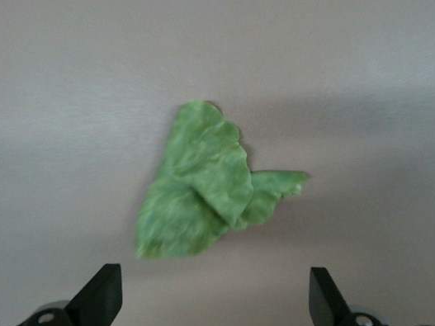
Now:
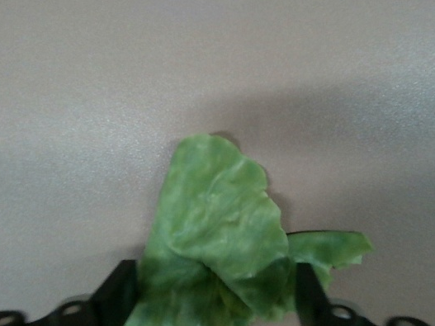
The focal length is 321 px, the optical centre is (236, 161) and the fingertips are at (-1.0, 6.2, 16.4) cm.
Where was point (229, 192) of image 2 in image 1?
[213, 141]
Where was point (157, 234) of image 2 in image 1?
[163, 166]
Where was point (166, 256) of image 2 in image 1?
[168, 181]
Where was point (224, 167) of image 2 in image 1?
[210, 124]
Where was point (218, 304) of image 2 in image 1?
[202, 212]
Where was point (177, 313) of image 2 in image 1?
[173, 219]
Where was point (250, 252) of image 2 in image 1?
[225, 180]
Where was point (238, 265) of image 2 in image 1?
[216, 188]
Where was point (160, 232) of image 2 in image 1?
[166, 164]
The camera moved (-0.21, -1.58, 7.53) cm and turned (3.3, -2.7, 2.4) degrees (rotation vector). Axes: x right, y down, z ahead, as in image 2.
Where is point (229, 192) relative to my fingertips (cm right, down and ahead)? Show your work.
Same point in image 1: (213, 141)
Lens distortion: small
With the camera's turn undone = (213, 141) rotated by (-3.3, 2.7, -2.4) degrees = (228, 160)
Disparity in y = 160 - 192 = -32 px
Pixels from centre = 160 - 161 = -1 px
Depth = (focal length * move down - pixels from centre * move ahead) / disparity = (321 * (-1.58) - (-1) * 7.53) / (-32) = (-507.18 - (-7.53)) / (-32) = -499.65 / (-32) = 15.6 cm
Right of the camera = (x - centre x) * depth / focal length = (229 - 236) * 15.6 / 321 = -0.3 cm
Down from the camera = (y - centre y) * depth / focal length = (192 - 161) * 15.6 / 321 = 1.5 cm
From the fingertips = (right, down, depth) - fingertips = (-0.3, 1.5, 15.6) - (-1.0, 6.2, 16.4) = (0.7, -4.7, -0.8) cm
Would the fingertips close on that exact spot? no
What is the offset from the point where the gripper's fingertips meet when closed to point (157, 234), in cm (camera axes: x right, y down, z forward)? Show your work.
Same point in image 1: (163, 166)
Lens distortion: small
With the camera's turn undone = (163, 166) rotated by (-3.3, 2.7, -2.4) degrees = (179, 187)
Disparity in y = 187 - 234 = -47 px
Pixels from centre = 187 - 161 = 26 px
Depth = (focal length * move down - pixels from centre * move ahead) / disparity = (321 * (-1.58) - 26 * 7.53) / (-47) = (-507.18 - 195.78) / (-47) = -702.96 / (-47) = 15.0 cm
Right of the camera = (x - centre x) * depth / focal length = (157 - 236) * 15.0 / 321 = -3.7 cm
Down from the camera = (y - centre y) * depth / focal length = (234 - 161) * 15.0 / 321 = 3.4 cm
From the fingertips = (right, down, depth) - fingertips = (-3.7, 3.4, 15.0) - (-1.0, 6.2, 16.4) = (-2.7, -2.8, -1.4) cm
Would the fingertips close on that exact spot? no
